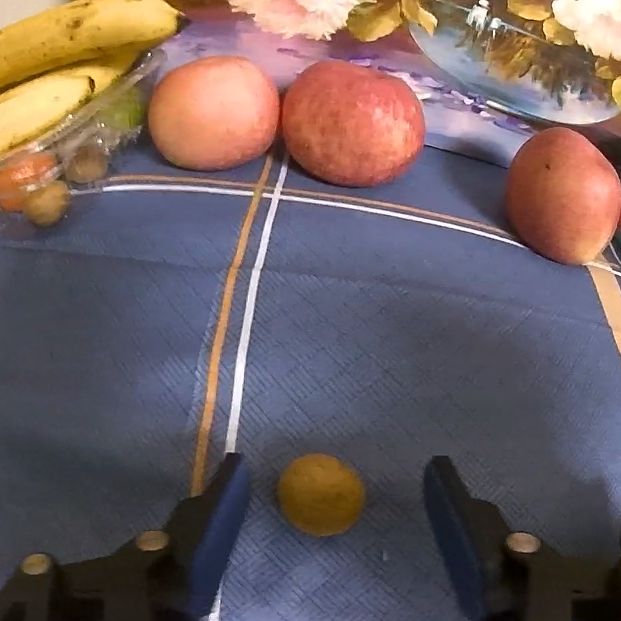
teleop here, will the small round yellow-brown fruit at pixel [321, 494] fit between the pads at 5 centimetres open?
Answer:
Yes.
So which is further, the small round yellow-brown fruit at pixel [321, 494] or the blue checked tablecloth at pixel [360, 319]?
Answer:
blue checked tablecloth
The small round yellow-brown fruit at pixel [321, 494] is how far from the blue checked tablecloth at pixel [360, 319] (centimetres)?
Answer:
7.7
